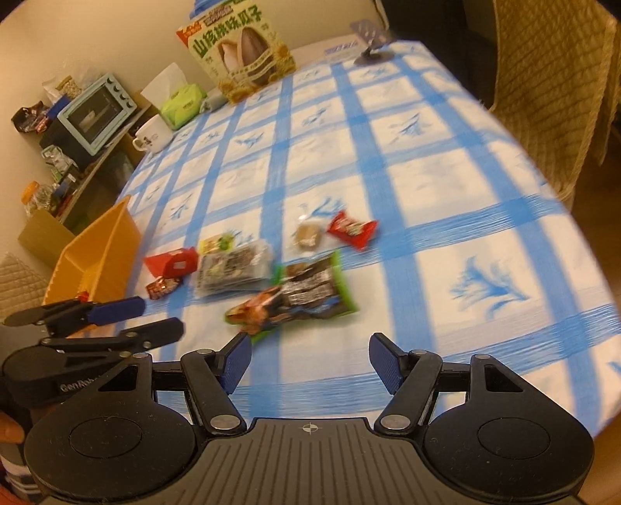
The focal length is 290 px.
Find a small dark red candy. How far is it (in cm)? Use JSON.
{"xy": [354, 232], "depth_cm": 23.6}
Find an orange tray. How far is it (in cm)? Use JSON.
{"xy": [108, 269], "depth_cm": 31.9}
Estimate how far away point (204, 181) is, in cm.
42.8
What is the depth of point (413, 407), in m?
0.062
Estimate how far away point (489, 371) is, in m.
0.074
